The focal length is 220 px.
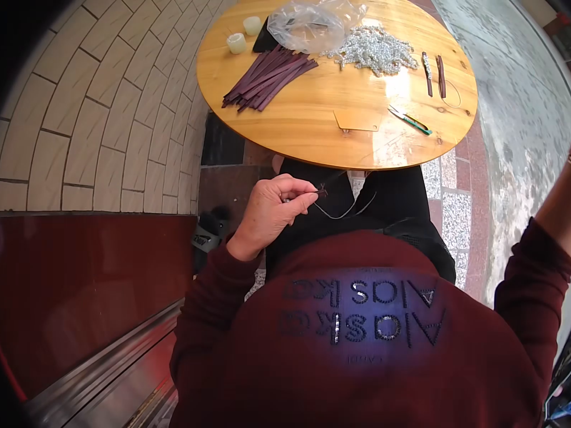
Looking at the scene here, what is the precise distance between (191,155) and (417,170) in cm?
85.9

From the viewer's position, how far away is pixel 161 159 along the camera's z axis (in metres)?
0.663

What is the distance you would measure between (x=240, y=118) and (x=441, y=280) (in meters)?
0.435

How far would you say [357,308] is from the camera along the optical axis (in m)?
0.193

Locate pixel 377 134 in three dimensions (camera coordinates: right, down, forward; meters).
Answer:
(0.173, -0.159, 0.380)

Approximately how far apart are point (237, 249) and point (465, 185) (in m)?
1.144

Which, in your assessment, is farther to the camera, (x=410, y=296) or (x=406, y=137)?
(x=406, y=137)

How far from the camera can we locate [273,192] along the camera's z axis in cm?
26.8

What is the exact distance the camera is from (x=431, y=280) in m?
0.186

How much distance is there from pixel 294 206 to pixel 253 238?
0.211ft

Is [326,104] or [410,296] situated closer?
[410,296]

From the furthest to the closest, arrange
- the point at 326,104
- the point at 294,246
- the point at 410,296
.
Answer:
1. the point at 326,104
2. the point at 294,246
3. the point at 410,296

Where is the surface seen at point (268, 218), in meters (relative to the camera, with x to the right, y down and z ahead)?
(-0.021, 0.005, 0.263)

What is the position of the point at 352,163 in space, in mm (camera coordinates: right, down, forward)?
(122, -96, 386)

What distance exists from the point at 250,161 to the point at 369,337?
2.870 ft

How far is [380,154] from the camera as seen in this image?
37.7cm

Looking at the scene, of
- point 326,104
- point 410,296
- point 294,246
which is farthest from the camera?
point 326,104

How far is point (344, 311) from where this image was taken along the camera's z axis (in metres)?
0.193

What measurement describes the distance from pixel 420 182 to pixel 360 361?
447mm

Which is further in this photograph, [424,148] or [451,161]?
[451,161]

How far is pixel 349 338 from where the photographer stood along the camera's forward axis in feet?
0.559

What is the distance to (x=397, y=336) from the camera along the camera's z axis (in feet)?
0.524

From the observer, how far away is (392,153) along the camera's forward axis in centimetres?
37.5
